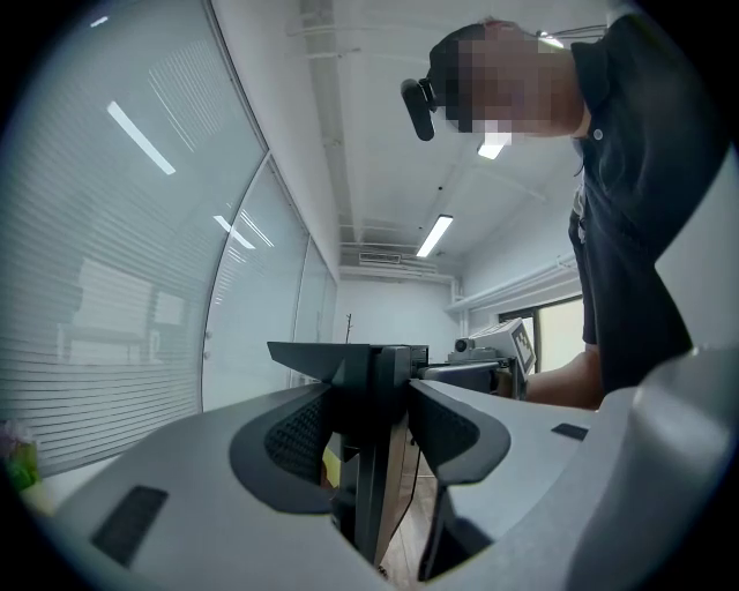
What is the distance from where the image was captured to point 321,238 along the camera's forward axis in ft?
7.382

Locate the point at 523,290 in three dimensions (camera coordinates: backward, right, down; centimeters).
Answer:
(-214.5, 235.3, -10.1)

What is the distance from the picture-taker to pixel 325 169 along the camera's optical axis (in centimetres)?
197.1

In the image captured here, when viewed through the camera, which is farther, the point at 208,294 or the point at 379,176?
the point at 379,176

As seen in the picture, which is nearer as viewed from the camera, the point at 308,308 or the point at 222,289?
the point at 222,289

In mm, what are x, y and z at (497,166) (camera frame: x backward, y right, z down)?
(-1525, 1542, -1573)

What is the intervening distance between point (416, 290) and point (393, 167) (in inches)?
105.01

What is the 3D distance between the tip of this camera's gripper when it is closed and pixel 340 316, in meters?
3.703

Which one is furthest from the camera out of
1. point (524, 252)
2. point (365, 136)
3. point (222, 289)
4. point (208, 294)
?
point (524, 252)

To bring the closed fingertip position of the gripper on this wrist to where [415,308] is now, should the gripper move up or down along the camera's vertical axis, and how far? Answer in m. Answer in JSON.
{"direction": "down", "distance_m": 0.218}

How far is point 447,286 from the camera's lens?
4064 millimetres

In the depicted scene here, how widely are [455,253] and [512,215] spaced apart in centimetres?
145.4

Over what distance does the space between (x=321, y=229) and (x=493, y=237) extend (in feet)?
9.569

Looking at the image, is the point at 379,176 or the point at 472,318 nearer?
the point at 379,176

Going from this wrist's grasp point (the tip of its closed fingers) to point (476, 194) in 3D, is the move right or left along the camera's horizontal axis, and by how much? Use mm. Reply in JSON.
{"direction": "right", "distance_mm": 1498}

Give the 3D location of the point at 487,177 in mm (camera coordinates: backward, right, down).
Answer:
(-1710, 1515, -1532)

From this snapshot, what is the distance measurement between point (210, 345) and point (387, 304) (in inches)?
135.65

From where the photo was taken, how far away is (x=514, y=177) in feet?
5.140

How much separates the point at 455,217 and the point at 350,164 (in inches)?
71.13

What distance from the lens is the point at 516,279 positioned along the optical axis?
6.246 feet

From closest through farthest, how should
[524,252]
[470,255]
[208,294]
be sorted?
1. [208,294]
2. [524,252]
3. [470,255]

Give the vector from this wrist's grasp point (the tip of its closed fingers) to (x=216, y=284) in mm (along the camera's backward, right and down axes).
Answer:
(-557, -725, -112)

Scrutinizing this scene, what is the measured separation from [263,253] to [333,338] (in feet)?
9.288

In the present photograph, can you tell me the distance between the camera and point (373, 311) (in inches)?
150.38

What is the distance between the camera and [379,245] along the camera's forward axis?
135.69 inches

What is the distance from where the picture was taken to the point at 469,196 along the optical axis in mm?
2084

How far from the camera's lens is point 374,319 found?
3781 mm
